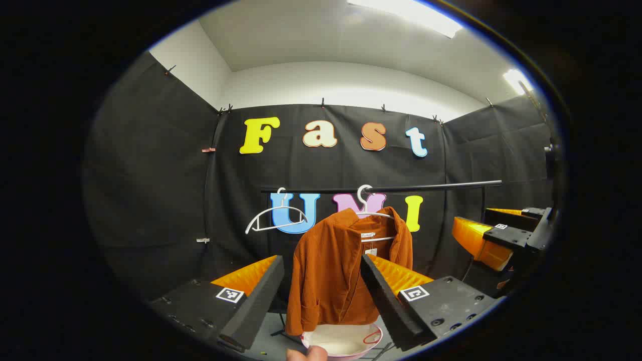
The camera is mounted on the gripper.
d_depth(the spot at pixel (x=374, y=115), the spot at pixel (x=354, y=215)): 68 centimeters
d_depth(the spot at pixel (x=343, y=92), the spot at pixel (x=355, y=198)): 25 centimeters
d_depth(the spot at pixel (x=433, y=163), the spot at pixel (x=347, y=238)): 66 centimeters
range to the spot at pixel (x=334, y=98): 121 centimeters
